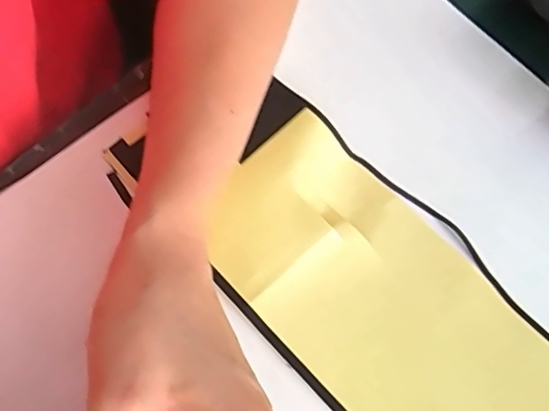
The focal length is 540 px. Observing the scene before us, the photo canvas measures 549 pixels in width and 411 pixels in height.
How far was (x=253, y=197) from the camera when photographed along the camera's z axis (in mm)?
288

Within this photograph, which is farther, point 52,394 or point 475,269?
point 475,269

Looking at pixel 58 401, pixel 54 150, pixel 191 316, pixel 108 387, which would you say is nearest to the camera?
pixel 108 387

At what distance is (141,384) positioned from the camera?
0.597ft

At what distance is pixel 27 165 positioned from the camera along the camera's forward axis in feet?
0.93

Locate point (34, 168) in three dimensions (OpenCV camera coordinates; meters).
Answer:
(-0.133, -0.021, 0.284)

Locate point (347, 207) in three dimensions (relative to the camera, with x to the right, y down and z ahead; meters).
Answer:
(0.037, 0.002, 0.307)

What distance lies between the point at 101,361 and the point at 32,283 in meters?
0.11

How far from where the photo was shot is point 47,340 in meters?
0.26

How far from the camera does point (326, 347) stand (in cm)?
27.8

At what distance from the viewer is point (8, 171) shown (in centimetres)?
28.0

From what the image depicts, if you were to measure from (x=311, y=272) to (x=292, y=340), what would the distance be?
0.04m

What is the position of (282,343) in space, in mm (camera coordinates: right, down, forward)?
(3, 69, 275)

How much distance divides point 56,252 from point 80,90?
123mm

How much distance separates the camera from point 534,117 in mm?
369

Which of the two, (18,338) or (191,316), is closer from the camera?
(191,316)

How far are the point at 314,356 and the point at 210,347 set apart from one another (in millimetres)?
88

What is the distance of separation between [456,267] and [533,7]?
0.18 metres

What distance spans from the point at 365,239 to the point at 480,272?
6.3 cm

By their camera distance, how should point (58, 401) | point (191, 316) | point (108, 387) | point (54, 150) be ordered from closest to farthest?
1. point (108, 387)
2. point (191, 316)
3. point (58, 401)
4. point (54, 150)

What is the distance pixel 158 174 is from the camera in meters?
0.23

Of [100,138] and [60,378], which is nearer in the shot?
[60,378]

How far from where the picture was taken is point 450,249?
0.31 m
